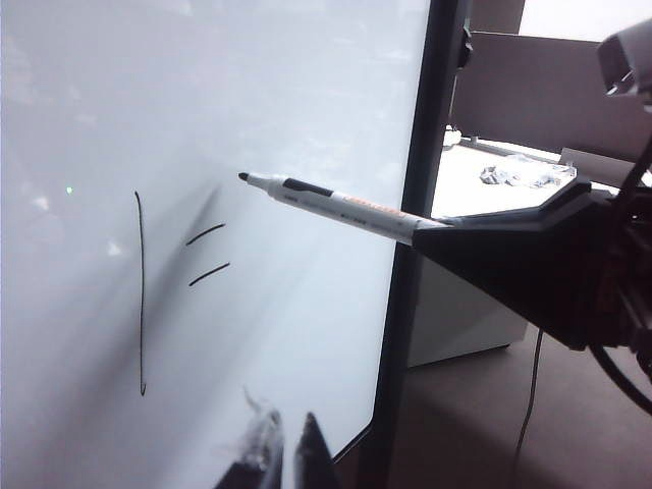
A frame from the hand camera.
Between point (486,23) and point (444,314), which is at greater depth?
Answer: Point (486,23).
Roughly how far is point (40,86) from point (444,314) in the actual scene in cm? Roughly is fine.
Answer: 151 centimeters.
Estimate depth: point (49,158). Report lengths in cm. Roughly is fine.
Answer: 20 centimeters.
